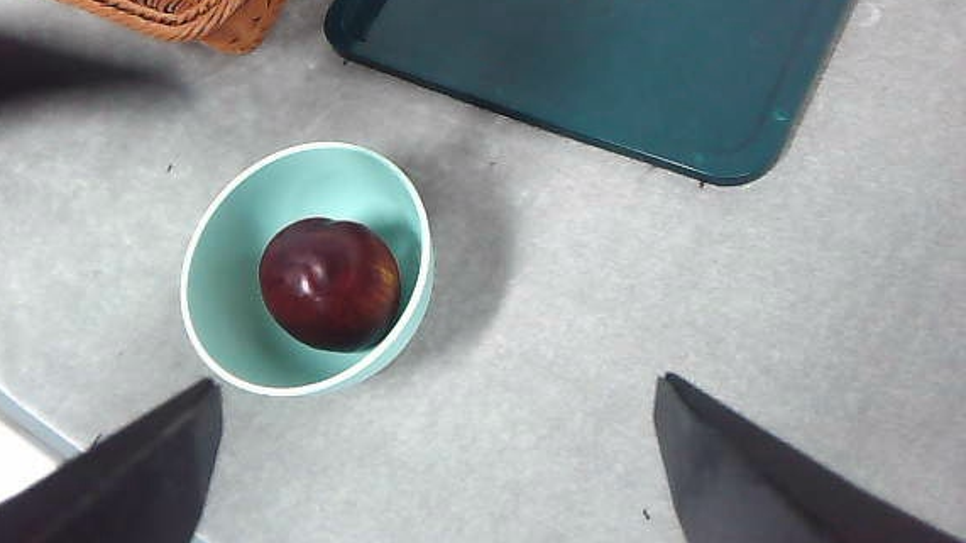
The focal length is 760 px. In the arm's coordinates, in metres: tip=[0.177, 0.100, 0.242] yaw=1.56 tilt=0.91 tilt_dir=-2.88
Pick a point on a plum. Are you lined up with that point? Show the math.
Plum: at (332, 283)
Spot straight below the gripper: (611, 540)
Gap right in the image ≈ -0.100 m
Gap up in the image ≈ 0.097 m
Image right, in the arm's axes = (cos(yaw), sin(yaw)) = (cos(1.56), sin(1.56)) = (0.011, 1.000)
Image up, in the arm's axes = (-sin(yaw), cos(yaw)) = (-1.000, 0.011)
Move = gap right × image right + gap up × image up = -0.100 × (0.011, 1.000) + 0.097 × (-1.000, 0.011) = (-0.098, -0.099) m
Target = tip + move = (0.177, 0.100) + (-0.098, -0.099) = (0.079, 0.001) m
Length of the move = √((-0.098)² + (-0.099)²) = 0.139 m
Lined up (within 0.02 m)? 0.139 ≥ 0.02, so no
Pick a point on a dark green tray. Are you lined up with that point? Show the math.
Dark green tray: at (611, 2)
Spot straight below the gripper: (611, 540)
Gap right in the image ≈ 0.027 m
Gap up in the image ≈ 0.266 m
Image right, in the arm's axes = (cos(yaw), sin(yaw)) = (cos(1.56), sin(1.56)) = (0.011, 1.000)
Image up, in the arm's axes = (-sin(yaw), cos(yaw)) = (-1.000, 0.011)
Move = gap right × image right + gap up × image up = 0.027 × (0.011, 1.000) + 0.266 × (-1.000, 0.011) = (-0.266, 0.030) m
Target = tip + move = (0.177, 0.100) + (-0.266, 0.030) = (-0.089, 0.130) m
Length of the move = √((-0.266)² + 0.030²) = 0.268 m
Lined up (within 0.02 m)? 0.268 ≥ 0.02, so no
